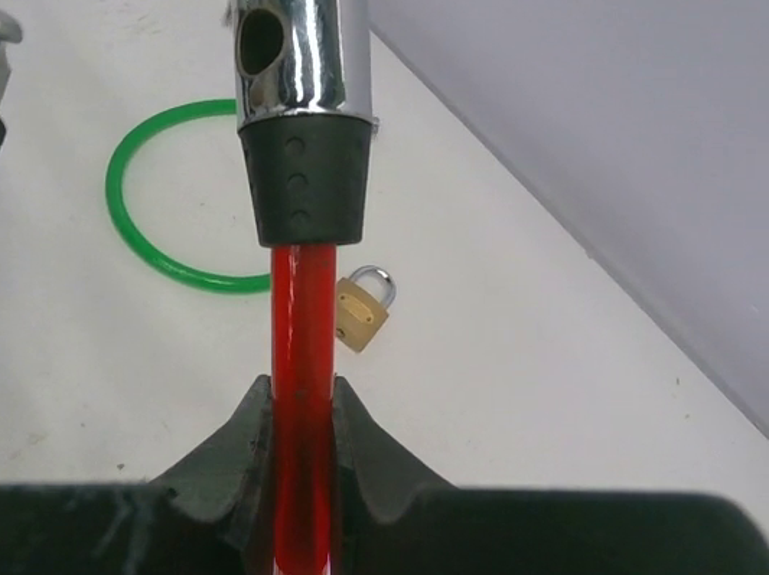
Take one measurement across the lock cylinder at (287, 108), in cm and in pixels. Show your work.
Physical size ≈ 2.4 cm
Edges: (238, 111), (371, 104)
Apparent size = √((371 − 238)² + (111 − 104)²) = 133 px
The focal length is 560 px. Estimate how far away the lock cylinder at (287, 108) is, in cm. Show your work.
Depth = focal length × physical size ÷ apparent size = 560 × 2.4 ÷ 133 = 10.1 cm
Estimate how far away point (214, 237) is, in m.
0.436
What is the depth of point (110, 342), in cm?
37.6
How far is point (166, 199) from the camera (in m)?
0.438
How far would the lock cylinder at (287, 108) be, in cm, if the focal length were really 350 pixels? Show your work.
Depth = focal length × physical size ÷ apparent size = 350 × 2.4 ÷ 133 = 6.3 cm
